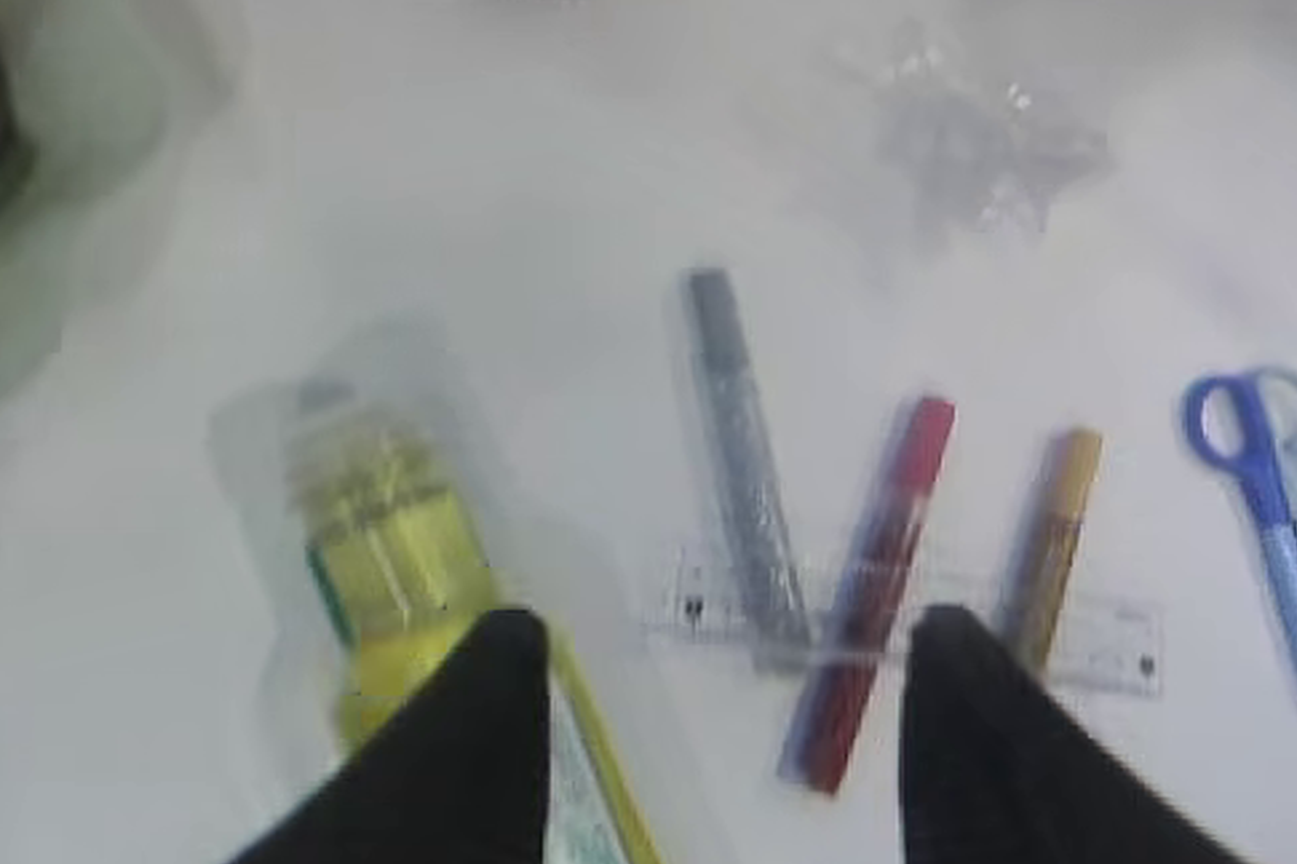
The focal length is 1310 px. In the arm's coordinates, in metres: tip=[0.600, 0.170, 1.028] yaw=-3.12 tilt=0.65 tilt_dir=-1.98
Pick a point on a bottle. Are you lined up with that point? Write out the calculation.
Bottle: pixel (397, 560)
Where the gripper would land if it went straight down: (433, 656)
Offset right in the image ~ -0.014 m
Offset up in the image ~ 0.023 m
Image right, in the arm's axes = (cos(yaw), sin(yaw)) = (cos(-3.12), sin(-3.12)) = (-1.000, -0.022)
Image up, in the arm's axes = (-sin(yaw), cos(yaw)) = (0.022, -1.000)
Move = offset right * image right + offset up * image up = -0.014 * (-1.000, -0.022) + 0.023 * (0.022, -1.000) = (0.015, -0.023) m
Goal = tip + move = (0.600, 0.170) + (0.015, -0.023) = (0.615, 0.147) m
Length of the move = sqrt(0.015**2 + (-0.023)**2) = 0.027 m
Lined up (within 0.02 m)? 0.027 >= 0.02, so no
